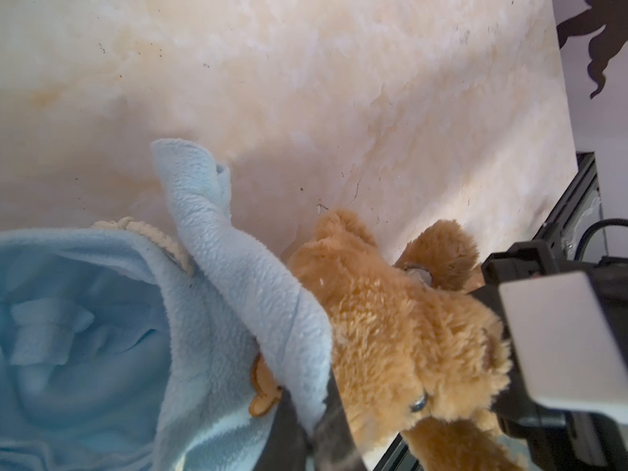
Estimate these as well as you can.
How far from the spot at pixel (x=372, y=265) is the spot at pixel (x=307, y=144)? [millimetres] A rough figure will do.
Roughly 119 mm
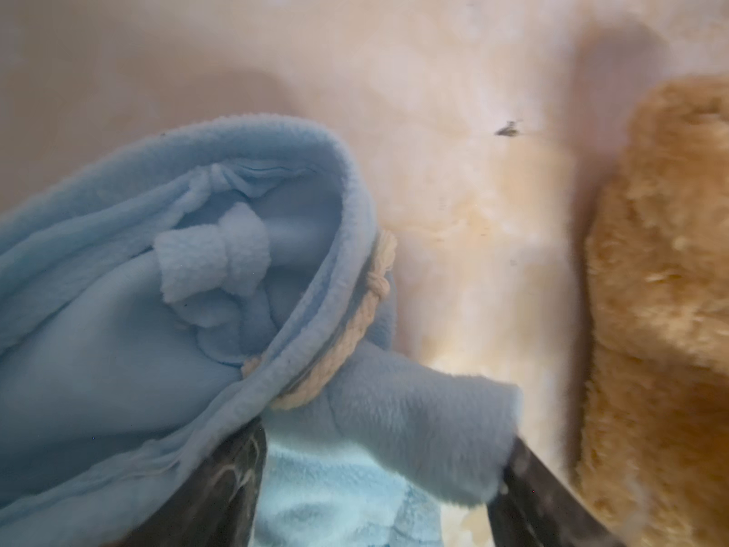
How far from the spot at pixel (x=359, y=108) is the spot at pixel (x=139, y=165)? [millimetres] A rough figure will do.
Roughly 69 mm
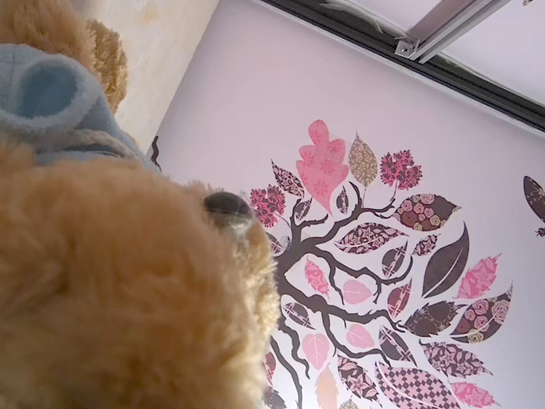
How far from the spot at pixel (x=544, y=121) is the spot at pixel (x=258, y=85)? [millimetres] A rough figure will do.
Roughly 573 mm
